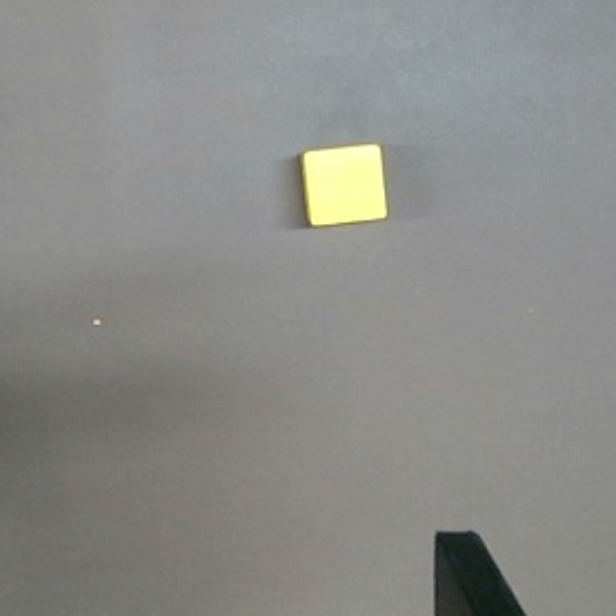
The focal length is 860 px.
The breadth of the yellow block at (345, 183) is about 5.3 centimeters.
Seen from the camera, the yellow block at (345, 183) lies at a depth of 57.3 centimeters.
